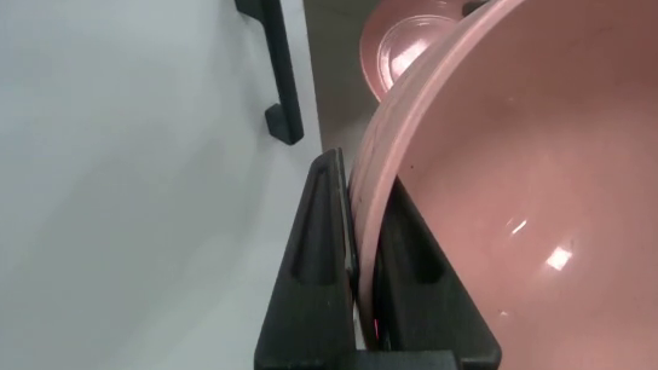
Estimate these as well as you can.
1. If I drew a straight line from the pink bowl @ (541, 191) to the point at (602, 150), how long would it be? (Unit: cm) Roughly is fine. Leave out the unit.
3
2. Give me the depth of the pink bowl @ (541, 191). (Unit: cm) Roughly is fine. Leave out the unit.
16
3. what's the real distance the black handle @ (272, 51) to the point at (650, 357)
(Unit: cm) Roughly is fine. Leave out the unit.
20
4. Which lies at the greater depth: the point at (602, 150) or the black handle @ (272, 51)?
black handle @ (272, 51)
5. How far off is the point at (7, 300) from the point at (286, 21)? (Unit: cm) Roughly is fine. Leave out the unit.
19
